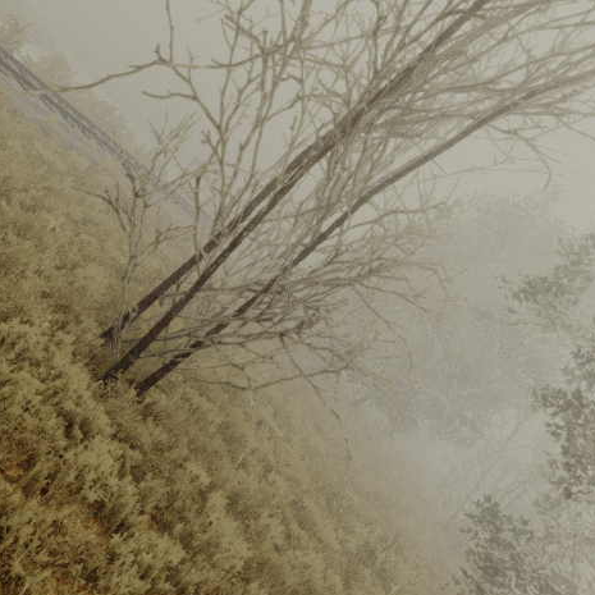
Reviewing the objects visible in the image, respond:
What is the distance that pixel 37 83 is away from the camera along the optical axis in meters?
13.2

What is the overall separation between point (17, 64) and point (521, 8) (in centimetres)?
1441

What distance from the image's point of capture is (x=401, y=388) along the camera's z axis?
27228mm

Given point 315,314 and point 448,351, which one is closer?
point 315,314

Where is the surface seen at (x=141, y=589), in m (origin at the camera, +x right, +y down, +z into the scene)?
(-1.45, 2.64, 3.93)

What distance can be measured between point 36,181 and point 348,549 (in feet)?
34.1

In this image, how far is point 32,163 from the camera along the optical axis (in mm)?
8147

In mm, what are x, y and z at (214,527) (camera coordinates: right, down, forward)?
(-1041, 2762, 5221)

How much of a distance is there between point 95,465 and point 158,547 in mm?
1140

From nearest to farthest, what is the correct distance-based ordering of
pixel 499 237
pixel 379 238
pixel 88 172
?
pixel 379 238, pixel 88 172, pixel 499 237

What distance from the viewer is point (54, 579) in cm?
358

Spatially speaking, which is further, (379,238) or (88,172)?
(88,172)

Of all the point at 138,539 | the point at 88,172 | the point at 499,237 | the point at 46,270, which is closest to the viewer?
the point at 138,539

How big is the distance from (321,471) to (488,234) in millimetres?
15644

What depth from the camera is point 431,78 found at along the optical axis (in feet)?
16.3

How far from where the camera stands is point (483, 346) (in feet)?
84.1

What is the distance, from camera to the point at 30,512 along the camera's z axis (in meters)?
3.11

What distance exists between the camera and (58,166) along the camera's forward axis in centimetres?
942

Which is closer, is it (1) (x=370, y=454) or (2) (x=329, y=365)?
(2) (x=329, y=365)

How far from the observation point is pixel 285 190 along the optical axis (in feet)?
15.9

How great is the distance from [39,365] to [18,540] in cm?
226

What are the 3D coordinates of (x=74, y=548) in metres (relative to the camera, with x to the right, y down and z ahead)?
(-1.97, 2.18, 3.68)

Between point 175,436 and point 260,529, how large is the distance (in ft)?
6.35
